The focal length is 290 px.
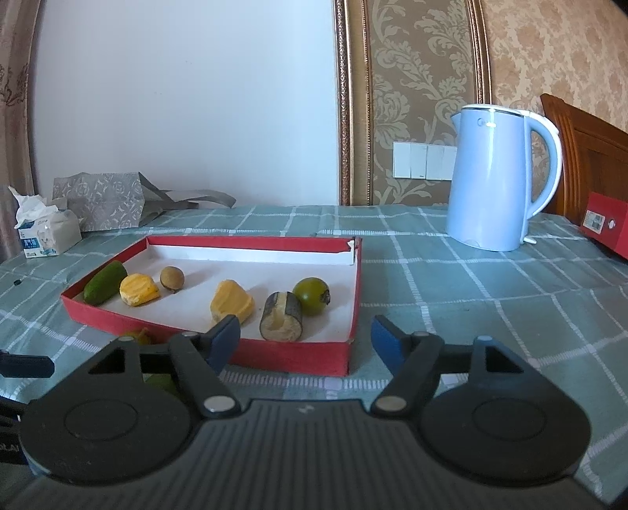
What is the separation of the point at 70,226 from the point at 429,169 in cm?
83.9

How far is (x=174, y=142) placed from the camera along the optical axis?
77.2cm

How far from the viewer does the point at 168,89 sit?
711 millimetres

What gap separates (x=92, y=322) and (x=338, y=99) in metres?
0.641

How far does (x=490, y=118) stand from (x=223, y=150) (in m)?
0.673

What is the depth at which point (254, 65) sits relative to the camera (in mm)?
680

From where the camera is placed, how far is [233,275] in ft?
1.147

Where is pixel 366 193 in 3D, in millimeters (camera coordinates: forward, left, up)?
(694, -149, 136)

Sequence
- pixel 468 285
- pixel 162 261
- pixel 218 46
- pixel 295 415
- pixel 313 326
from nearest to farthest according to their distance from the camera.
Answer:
1. pixel 295 415
2. pixel 313 326
3. pixel 468 285
4. pixel 162 261
5. pixel 218 46

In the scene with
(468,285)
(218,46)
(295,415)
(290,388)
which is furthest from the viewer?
(218,46)

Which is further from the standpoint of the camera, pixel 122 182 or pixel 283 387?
pixel 122 182

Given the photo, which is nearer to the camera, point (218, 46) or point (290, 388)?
point (290, 388)

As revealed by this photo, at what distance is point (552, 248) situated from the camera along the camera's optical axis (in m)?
0.392

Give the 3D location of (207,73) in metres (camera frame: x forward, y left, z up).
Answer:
(0.692, 0.276, 0.499)

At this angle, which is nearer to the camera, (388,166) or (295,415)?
(295,415)

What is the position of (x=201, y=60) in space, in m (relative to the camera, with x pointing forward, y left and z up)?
(0.677, 0.295, 0.541)

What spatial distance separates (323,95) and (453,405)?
78.8 centimetres

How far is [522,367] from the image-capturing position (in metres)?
0.060

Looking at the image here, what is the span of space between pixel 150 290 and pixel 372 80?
635 mm

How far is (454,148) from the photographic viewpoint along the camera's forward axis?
638 millimetres

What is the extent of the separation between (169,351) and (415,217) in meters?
0.539

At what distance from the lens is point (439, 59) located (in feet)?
1.833

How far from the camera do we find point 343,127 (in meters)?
0.636
